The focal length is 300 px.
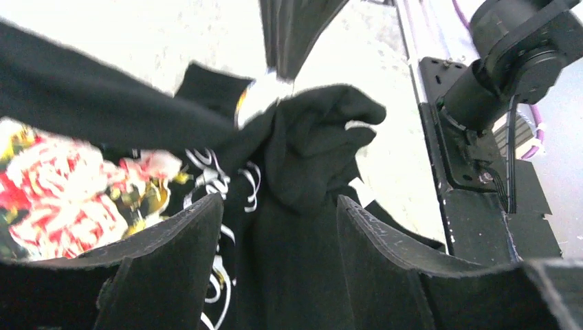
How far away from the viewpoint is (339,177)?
28.4 centimetres

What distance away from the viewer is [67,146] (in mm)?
264

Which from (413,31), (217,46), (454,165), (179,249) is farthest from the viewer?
(413,31)

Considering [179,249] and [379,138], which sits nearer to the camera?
[179,249]

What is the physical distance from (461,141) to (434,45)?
185 millimetres

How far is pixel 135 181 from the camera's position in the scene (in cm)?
25.8

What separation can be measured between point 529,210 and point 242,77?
344 millimetres

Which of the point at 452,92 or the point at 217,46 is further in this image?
the point at 217,46

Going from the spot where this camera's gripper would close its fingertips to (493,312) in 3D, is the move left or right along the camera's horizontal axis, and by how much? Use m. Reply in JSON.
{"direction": "right", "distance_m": 0.033}

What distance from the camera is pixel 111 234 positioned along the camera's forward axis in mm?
232

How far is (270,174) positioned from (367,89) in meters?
0.189

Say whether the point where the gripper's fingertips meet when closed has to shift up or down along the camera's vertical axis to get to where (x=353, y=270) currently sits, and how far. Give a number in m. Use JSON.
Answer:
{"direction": "down", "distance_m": 0.019}

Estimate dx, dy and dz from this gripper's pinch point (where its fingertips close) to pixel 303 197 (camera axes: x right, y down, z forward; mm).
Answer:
(18, 10, 119)

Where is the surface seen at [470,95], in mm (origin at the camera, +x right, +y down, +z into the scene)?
(191, -76, 312)

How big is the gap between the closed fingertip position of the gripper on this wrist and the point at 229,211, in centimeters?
11.4

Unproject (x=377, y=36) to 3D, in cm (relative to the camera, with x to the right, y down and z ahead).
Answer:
(12.8, -19.2, 43.2)

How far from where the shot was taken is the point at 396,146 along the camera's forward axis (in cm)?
33.0

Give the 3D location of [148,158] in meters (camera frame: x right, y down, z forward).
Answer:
(-0.130, -0.008, 0.271)

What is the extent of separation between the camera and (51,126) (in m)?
0.265

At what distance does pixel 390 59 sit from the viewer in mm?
410

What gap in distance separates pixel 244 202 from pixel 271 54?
5.56 inches

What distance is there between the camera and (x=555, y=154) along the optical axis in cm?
36.3

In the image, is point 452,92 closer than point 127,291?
No

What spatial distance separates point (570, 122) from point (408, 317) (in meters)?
0.501

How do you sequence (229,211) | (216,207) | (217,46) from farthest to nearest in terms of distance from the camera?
(217,46) → (229,211) → (216,207)

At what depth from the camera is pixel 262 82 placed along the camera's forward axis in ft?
0.500

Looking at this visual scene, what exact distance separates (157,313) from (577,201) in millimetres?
437
